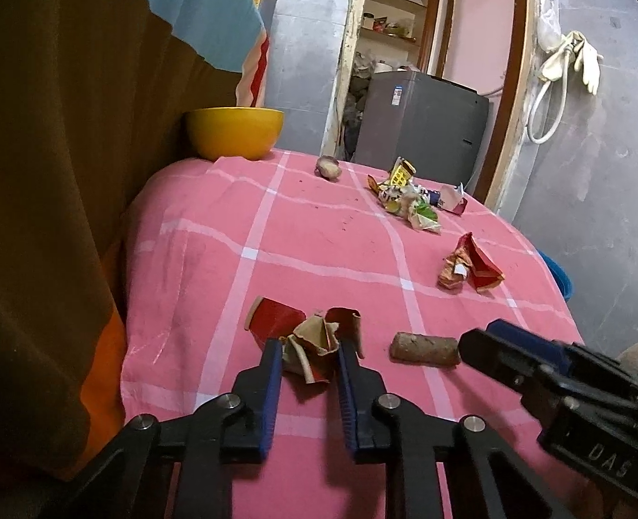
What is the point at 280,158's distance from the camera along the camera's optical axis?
392mm

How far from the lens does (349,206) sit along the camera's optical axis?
27.2cm

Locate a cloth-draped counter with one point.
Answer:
(24, 169)

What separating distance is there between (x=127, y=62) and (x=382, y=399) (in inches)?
7.57

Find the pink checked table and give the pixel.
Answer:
(220, 239)

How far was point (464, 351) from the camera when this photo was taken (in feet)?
0.406

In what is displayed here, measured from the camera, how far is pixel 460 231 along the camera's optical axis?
291 millimetres

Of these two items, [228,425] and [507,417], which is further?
[507,417]

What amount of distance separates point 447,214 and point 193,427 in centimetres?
37.2

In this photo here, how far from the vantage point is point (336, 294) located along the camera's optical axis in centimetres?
16.6

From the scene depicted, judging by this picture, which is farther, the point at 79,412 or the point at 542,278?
the point at 542,278

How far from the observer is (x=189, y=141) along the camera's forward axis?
32.6 centimetres

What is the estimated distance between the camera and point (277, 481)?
0.252 feet

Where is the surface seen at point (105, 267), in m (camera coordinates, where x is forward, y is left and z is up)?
(0.152, 0.141, -0.004)

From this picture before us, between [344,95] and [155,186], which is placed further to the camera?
[344,95]

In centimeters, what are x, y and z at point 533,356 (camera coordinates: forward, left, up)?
(9.6, -9.6, -4.1)

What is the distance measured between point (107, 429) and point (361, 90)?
6.054 ft

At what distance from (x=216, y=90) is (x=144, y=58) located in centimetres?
28.0

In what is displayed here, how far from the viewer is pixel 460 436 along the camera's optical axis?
0.201 ft
